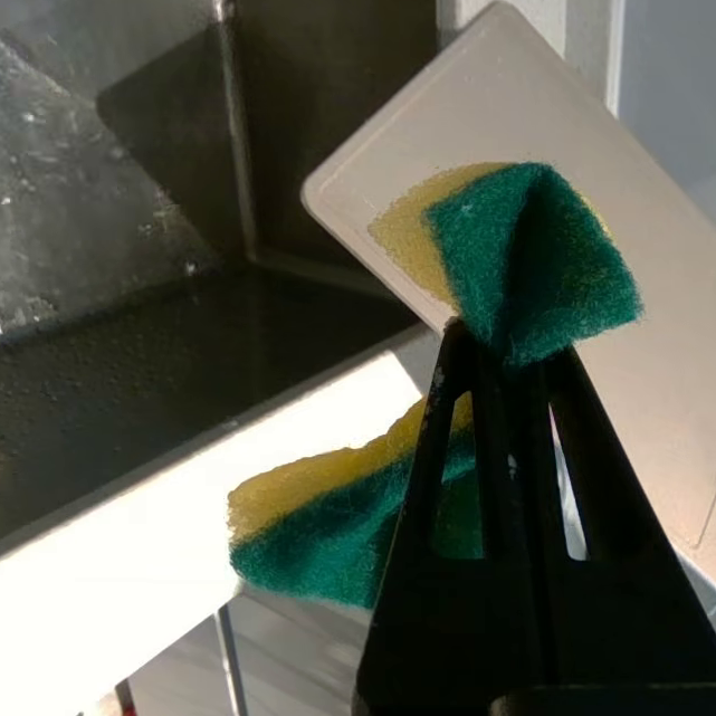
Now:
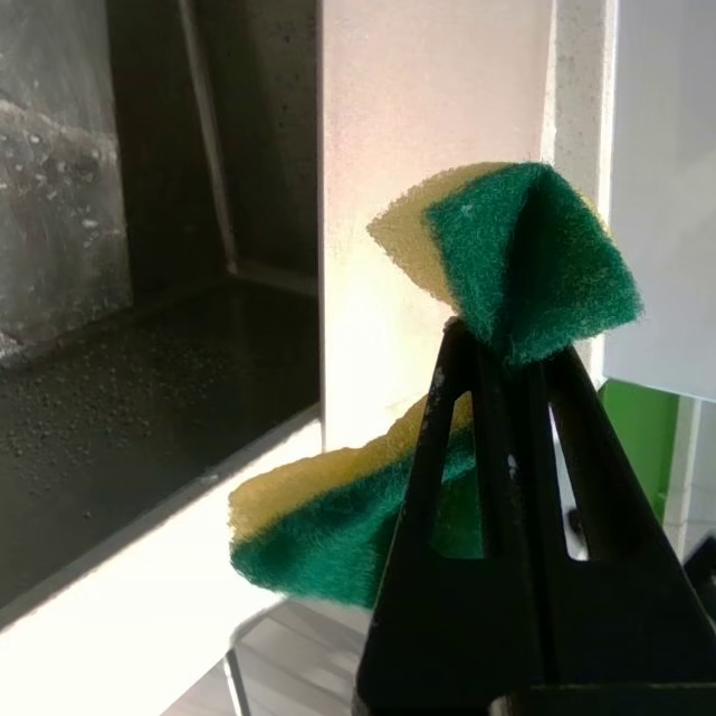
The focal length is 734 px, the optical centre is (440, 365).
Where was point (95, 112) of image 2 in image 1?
[134, 99]
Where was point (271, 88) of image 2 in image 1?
[299, 87]
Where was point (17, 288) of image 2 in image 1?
[56, 257]
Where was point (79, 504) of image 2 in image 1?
[109, 441]
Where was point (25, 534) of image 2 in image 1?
[59, 463]
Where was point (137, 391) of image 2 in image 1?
[163, 354]
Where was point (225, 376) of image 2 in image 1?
[245, 345]
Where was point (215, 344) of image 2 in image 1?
[236, 318]
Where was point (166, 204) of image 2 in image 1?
[196, 191]
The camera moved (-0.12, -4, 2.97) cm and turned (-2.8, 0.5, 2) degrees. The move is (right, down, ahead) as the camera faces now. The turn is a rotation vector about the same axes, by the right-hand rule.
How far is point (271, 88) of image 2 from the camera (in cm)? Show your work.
In image 1: (299, 87)
Lens distortion: small
With the camera's turn undone = (299, 87) rotated by (2.8, -0.5, -2) degrees = (279, 50)
Shift in y = 50 - 88 = -38 px
Pixels from centre = 50 - 365 = -315 px
Depth = (focal length × move down - pixels from centre × move ahead) / shift = (734 × (-4) - (-315) × 2.97) / (-38) = (-2936 - (-935.55)) / (-38) = -2000.45 / (-38) = 52.6 cm
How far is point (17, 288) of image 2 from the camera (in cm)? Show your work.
In image 1: (56, 257)
Lens distortion: small
With the camera's turn undone = (56, 257) rotated by (2.8, -0.5, -2) degrees = (40, 233)
Shift in y = 233 - 288 = -55 px
Pixels from centre = 233 - 365 = -132 px
Depth = (focal length × move down - pixels from centre × move ahead) / shift = (734 × (-4) - (-132) × 2.97) / (-55) = (-2936 - (-392.04)) / (-55) = -2543.96 / (-55) = 46.3 cm
